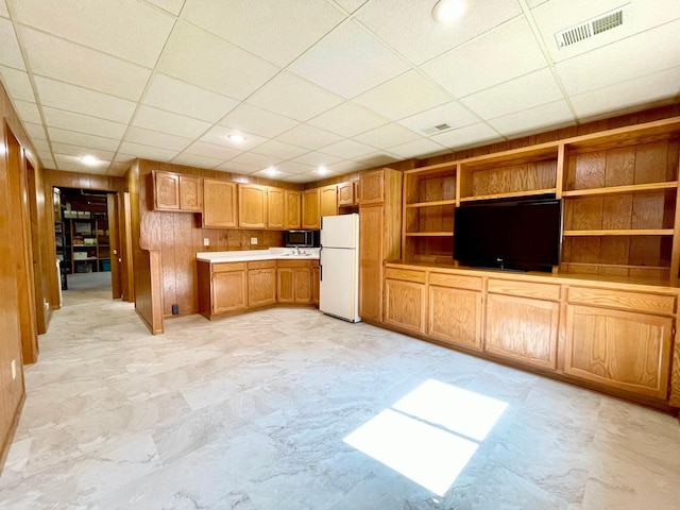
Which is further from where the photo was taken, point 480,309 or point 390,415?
point 480,309

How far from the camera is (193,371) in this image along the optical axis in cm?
290

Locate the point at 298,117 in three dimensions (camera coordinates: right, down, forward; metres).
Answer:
(-0.41, -1.36, 2.91)

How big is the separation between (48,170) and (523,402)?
758cm

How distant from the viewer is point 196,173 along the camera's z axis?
4.93 metres

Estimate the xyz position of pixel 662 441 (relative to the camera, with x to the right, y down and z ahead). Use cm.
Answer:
(212, 123, 194)

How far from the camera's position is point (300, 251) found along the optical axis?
6.15 metres

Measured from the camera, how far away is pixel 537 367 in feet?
9.44

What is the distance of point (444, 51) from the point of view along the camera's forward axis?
1.90 m

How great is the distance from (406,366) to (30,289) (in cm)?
407

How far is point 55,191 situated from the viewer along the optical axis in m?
7.94

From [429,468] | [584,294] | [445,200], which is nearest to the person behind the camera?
[429,468]

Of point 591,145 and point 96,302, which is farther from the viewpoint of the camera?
point 96,302

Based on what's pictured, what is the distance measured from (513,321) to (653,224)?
5.12 feet

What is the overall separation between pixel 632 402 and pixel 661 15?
2.70 meters

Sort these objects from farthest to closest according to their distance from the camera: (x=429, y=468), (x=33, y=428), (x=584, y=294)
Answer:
(x=584, y=294)
(x=33, y=428)
(x=429, y=468)

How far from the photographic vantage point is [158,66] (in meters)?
2.04

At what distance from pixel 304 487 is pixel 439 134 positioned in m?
3.47

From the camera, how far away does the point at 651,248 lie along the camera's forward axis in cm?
281

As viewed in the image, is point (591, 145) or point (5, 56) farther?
point (591, 145)

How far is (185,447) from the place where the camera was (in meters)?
1.85

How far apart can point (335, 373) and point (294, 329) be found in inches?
57.4

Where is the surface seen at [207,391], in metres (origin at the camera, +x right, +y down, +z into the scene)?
(-1.13, 1.17, 2.52)
